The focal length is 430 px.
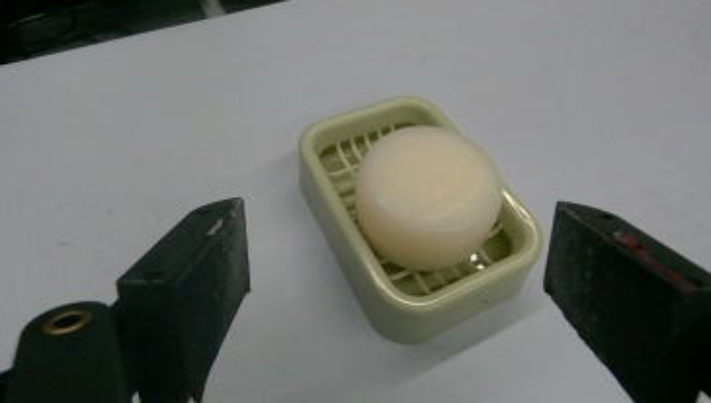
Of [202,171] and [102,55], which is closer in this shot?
[202,171]

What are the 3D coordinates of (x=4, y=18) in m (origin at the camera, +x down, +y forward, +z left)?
(-0.596, 1.375, 1.144)

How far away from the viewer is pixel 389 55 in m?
0.322

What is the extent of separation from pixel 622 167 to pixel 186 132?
274mm

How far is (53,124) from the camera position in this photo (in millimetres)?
267

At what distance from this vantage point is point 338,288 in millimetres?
209

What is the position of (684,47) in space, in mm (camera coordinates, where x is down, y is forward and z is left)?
(-125, 343, -269)

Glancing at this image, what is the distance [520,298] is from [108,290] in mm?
202

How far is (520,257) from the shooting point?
0.185 meters

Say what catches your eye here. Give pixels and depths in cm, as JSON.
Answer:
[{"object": "dish", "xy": [377, 296], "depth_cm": 17.8}, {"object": "soap", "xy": [428, 194], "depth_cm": 18.0}]

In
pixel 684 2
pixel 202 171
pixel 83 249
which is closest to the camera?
pixel 83 249

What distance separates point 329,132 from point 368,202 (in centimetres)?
6.4

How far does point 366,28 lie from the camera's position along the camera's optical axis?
1.122 feet

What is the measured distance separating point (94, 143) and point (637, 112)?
0.360 metres

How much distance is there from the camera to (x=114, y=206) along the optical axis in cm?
23.3

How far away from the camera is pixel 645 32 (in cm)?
35.6

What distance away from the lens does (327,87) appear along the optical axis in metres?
0.298

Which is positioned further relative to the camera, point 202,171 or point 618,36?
point 618,36
